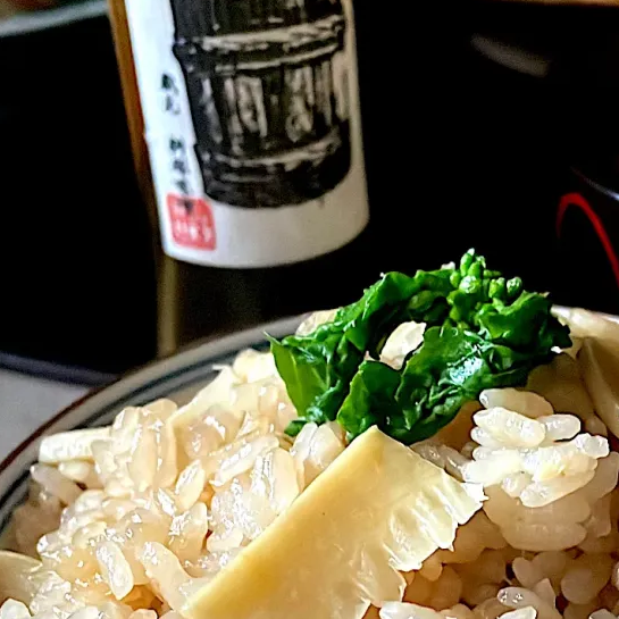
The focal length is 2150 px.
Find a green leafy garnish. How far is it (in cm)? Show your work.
Pixel: (441, 362)
Edges: (289, 392), (548, 310)
Size in pixels = √((548 - 289)² + (392 - 310)²) = 272 px
True size ≈ 3.3 cm
Distance = focal length · true size / size in pixels = 2150 · 3.3 / 272 = 26.1 cm
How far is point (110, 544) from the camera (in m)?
0.259
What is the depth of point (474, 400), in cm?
25.8
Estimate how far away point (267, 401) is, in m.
0.272
